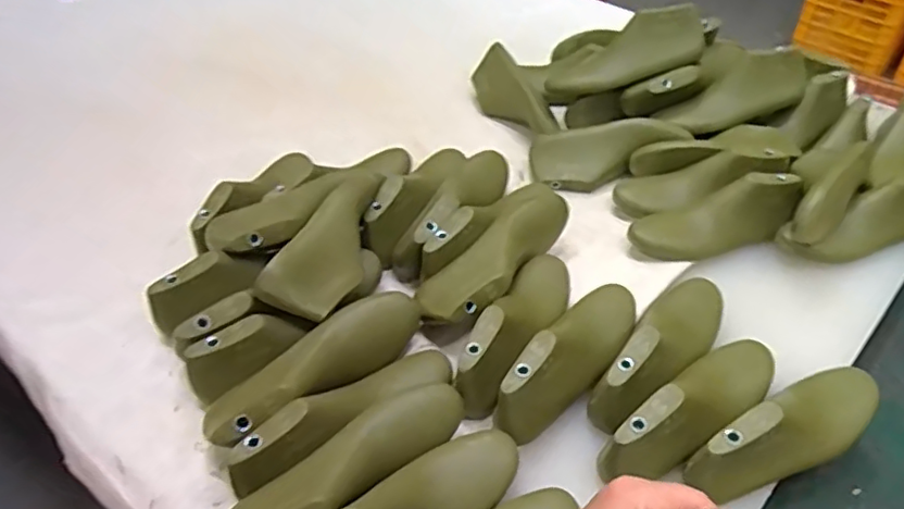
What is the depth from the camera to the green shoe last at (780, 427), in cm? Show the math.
Edge pixels: (686, 483), (873, 379)
Actual size across the line of sight ≈ 21.9 cm
Size in the image = √((873 − 686)² + (483 − 379)²) = 214 px
Focal length ≈ 640 px
Distance from the camera = focal length × actual size ÷ size in the image = 640 × 21.9 ÷ 214 = 65.5 cm
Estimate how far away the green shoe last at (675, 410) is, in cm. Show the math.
Edge pixels: (603, 481), (767, 348)
Actual size across the line of sight ≈ 22.3 cm
Size in the image = √((767 − 603)² + (481 − 348)²) = 211 px
Distance from the camera = focal length × actual size ÷ size in the image = 640 × 22.3 ÷ 211 = 67.6 cm
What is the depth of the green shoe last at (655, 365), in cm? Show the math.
Edge pixels: (588, 418), (718, 288)
Actual size across the line of sight ≈ 21.1 cm
Size in the image = √((718 − 588)² + (418 − 288)²) = 184 px
Distance from the camera = focal length × actual size ÷ size in the image = 640 × 21.1 ÷ 184 = 73.4 cm
